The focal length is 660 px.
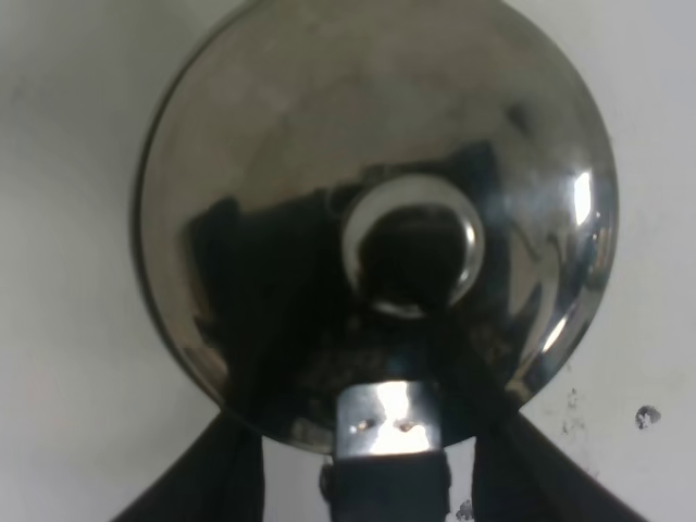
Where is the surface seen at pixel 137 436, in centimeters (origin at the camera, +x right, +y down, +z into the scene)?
(-5.7, 4.9, 18.3)

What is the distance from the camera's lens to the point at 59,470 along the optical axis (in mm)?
182

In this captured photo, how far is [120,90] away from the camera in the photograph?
17.6cm

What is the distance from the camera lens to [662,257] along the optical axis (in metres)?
0.191

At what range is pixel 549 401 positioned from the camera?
192 millimetres

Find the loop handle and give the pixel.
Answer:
(386, 425)

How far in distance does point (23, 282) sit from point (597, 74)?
167mm

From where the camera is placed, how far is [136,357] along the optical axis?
0.181 meters

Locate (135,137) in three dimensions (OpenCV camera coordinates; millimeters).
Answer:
(-56, -32, 177)

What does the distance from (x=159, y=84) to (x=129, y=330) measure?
0.218ft

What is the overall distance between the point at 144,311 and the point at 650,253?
0.143 m

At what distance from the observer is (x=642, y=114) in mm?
188

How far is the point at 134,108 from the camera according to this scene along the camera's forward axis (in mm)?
176

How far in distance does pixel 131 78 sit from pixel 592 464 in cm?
16.8

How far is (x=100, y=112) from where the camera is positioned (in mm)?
176
